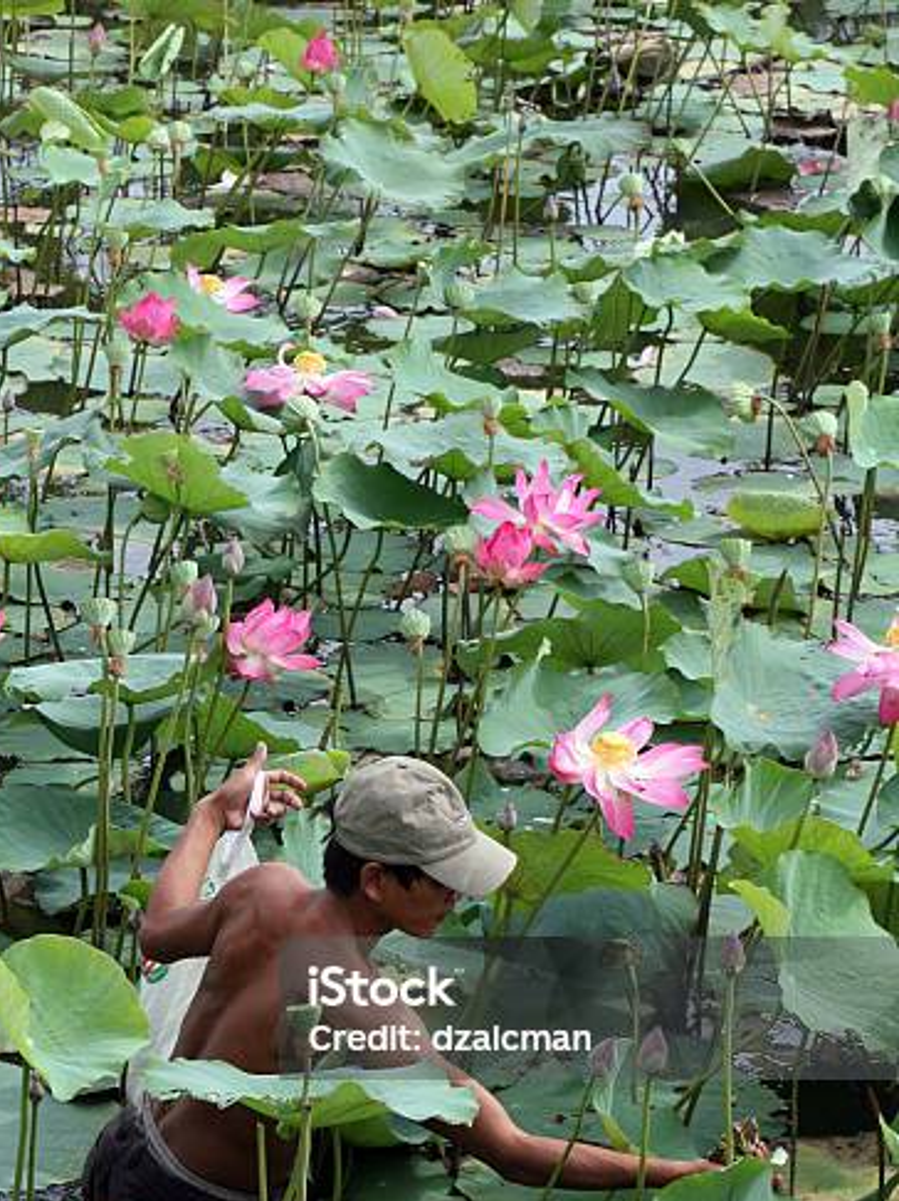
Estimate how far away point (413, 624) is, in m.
6.573
